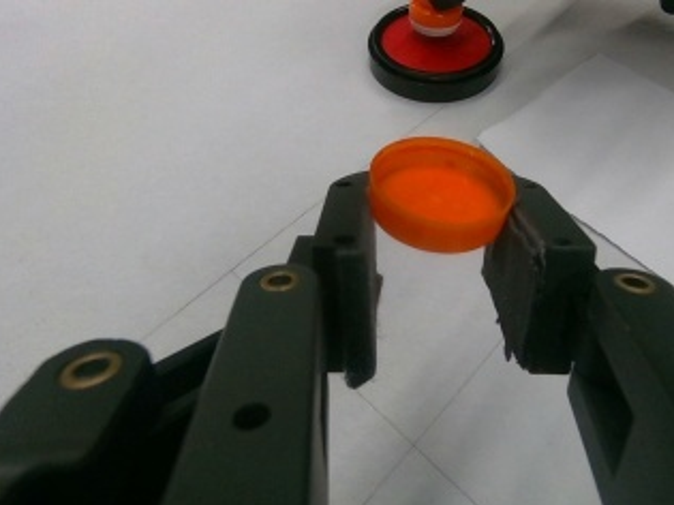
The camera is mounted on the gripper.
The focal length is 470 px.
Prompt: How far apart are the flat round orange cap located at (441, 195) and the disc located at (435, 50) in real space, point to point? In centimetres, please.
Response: roughly 15.6 centimetres

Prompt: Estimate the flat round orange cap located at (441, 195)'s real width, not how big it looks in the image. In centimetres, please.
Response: roughly 3.2 centimetres

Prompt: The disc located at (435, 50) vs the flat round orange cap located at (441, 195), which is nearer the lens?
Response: the flat round orange cap

